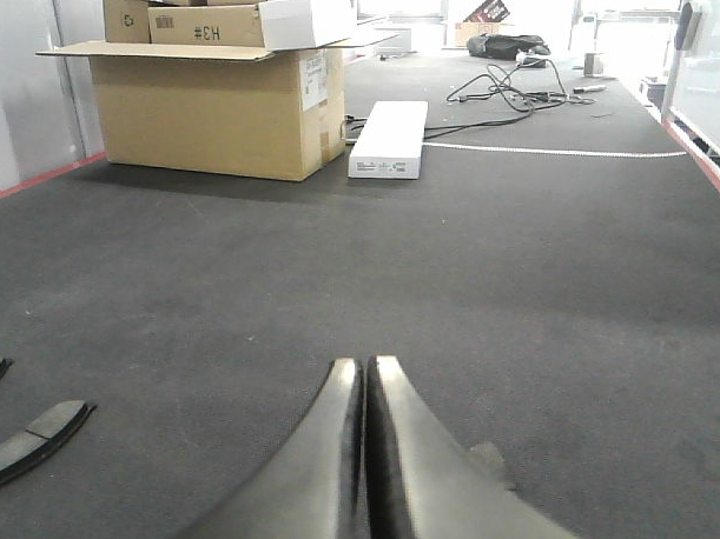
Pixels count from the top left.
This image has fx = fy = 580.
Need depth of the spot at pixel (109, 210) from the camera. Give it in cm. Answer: 101.5 centimetres.
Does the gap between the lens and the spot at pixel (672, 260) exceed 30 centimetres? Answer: Yes.
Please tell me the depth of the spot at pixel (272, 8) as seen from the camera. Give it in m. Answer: 0.946 metres.
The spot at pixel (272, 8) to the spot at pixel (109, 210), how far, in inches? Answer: 17.3 inches.
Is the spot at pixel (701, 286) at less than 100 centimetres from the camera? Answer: Yes.
